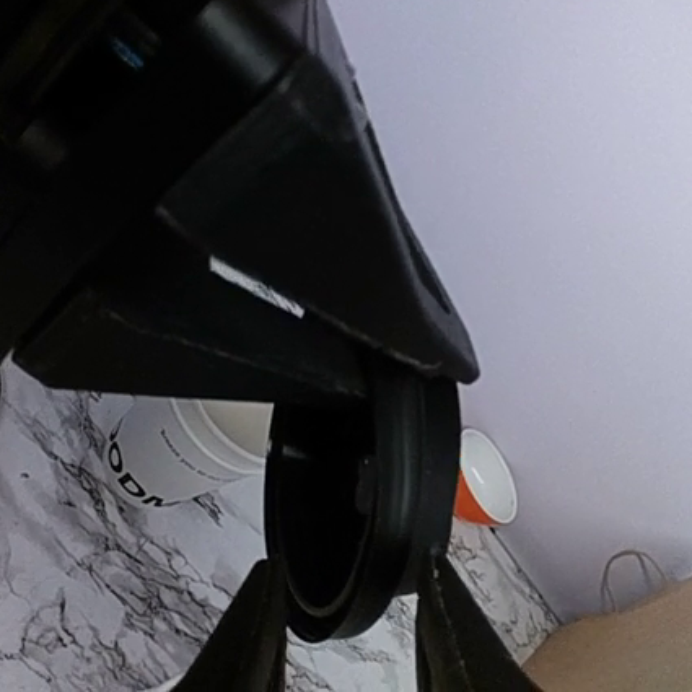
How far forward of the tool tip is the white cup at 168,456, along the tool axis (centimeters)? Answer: 15.5
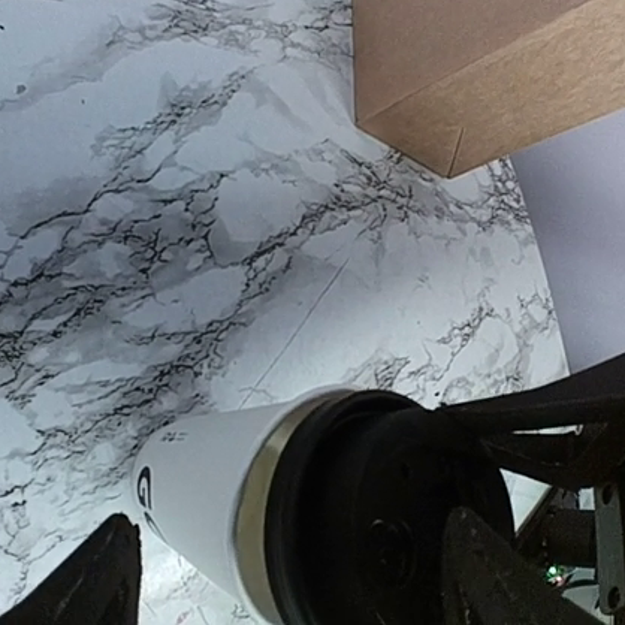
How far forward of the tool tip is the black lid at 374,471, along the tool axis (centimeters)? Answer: 2.2
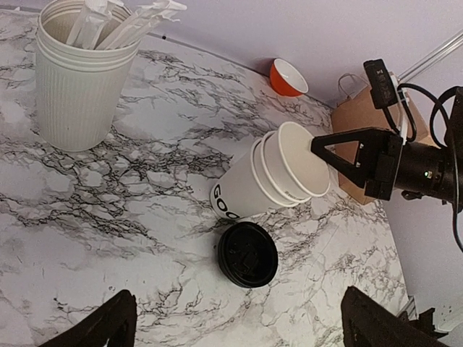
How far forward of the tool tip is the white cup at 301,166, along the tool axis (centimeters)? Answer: 19.0
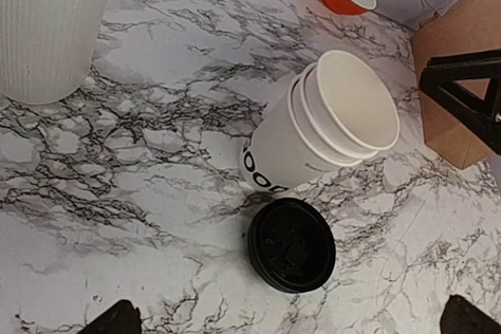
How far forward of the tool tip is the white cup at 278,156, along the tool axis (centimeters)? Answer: 20.2
